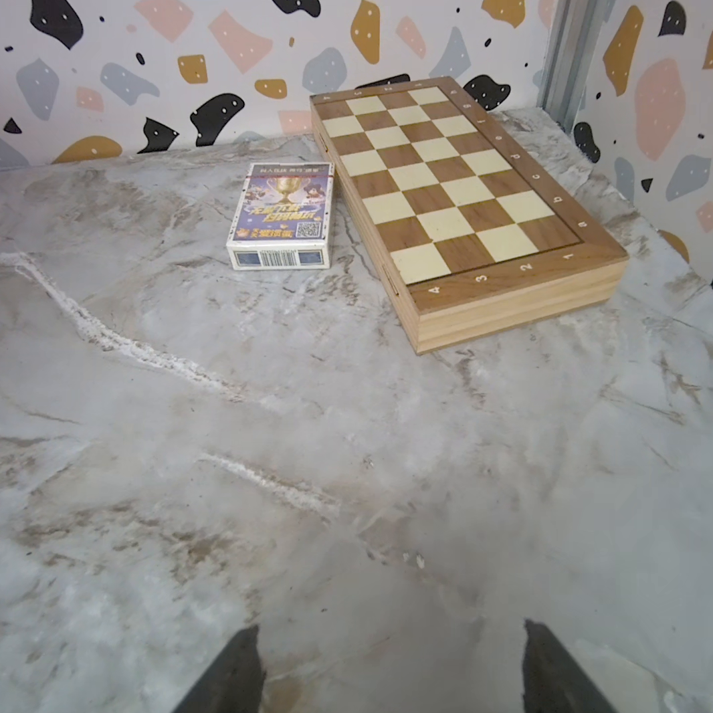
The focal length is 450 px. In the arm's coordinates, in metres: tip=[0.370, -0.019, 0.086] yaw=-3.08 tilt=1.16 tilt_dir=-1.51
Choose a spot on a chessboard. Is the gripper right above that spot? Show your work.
Chessboard: at (453, 196)
Spot straight below the gripper: (392, 703)
Gap right in the picture ≈ 0.036 m
Gap up in the picture ≈ 0.237 m
Picture right, in the arm's axes = (cos(yaw), sin(yaw)) = (cos(-3.08), sin(-3.08)) = (-0.998, -0.062)
Picture up, in the arm's axes = (-sin(yaw), cos(yaw)) = (0.062, -0.998)
Move = gap right × picture right + gap up × picture up = 0.036 × (-0.998, -0.062) + 0.237 × (0.062, -0.998) = (-0.021, -0.239) m
Target = tip + move = (0.370, -0.019) + (-0.021, -0.239) = (0.349, -0.258) m
Distance to move = √((-0.021)² + (-0.239)²) = 0.240 m
Lined up (within 0.02 m)? 0.240 ≥ 0.02, so no
